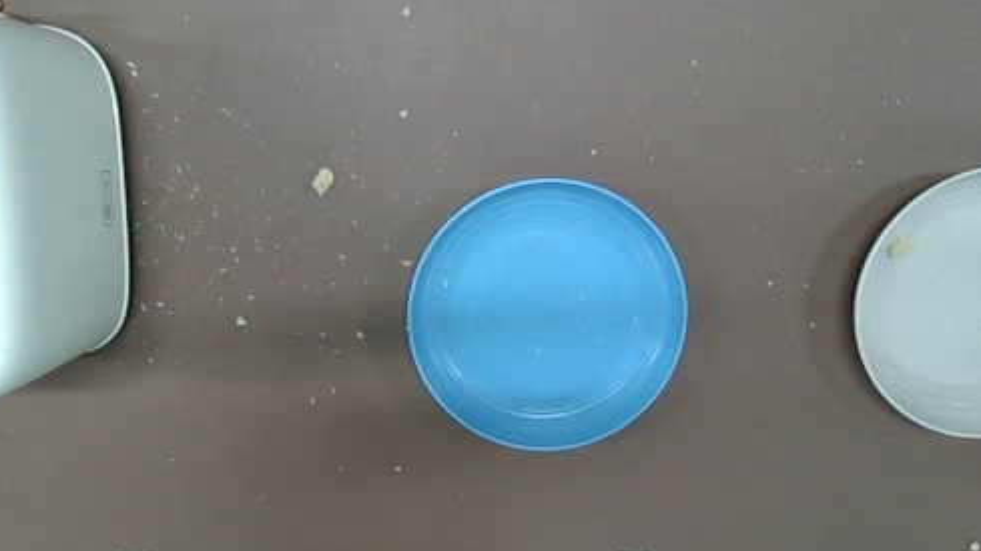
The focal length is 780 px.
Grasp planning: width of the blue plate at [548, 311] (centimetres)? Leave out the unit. 20.0
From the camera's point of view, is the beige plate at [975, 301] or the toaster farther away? beige plate
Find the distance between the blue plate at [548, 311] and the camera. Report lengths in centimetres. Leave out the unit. 57.1
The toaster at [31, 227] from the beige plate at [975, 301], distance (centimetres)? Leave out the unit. 62.8
